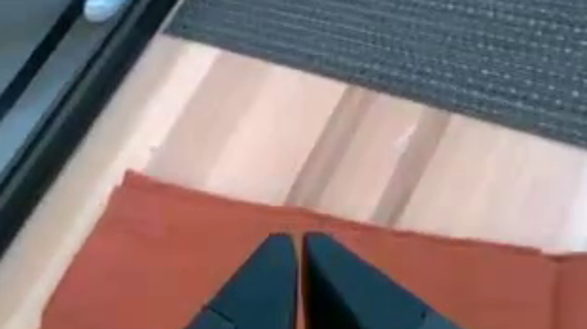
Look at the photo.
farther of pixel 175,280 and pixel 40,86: Pixel 40,86
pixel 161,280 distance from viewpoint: 30.5 cm
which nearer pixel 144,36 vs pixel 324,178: Pixel 324,178
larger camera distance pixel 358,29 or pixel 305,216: Pixel 358,29
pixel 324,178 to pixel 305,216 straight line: 2.2 cm
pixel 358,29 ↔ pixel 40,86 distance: 141.0 cm
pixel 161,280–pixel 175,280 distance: 0.7 cm
